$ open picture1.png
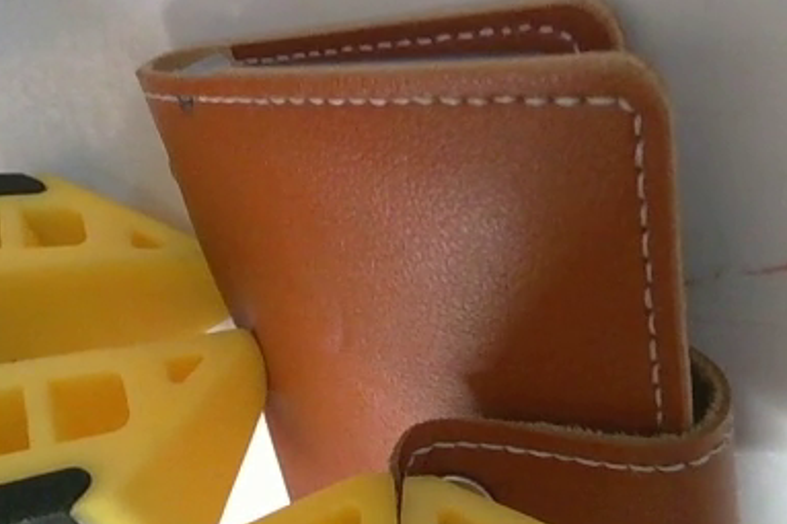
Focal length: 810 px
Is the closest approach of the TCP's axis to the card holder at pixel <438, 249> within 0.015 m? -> no
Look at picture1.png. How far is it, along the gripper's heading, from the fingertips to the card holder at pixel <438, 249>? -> ~0.012 m
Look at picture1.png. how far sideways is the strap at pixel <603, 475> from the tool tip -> right by 0.021 m
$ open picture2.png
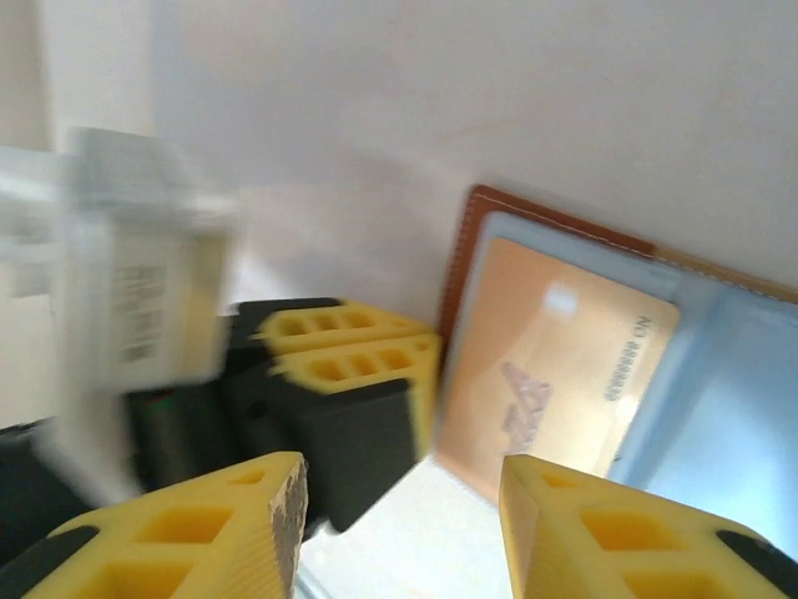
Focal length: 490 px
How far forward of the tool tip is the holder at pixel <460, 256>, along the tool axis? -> ~0.086 m
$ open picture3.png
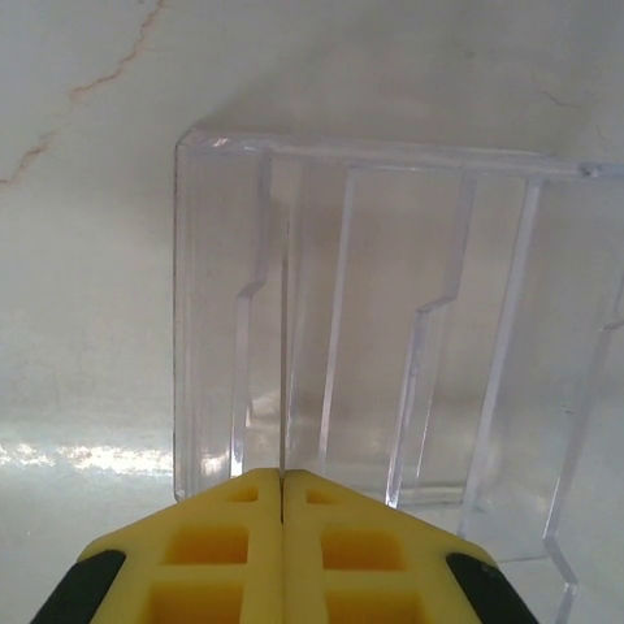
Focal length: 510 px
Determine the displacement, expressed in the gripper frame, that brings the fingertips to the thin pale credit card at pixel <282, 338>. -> left by 0.000 m, up by 0.003 m, forward by 0.052 m
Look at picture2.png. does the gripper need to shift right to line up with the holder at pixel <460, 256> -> yes
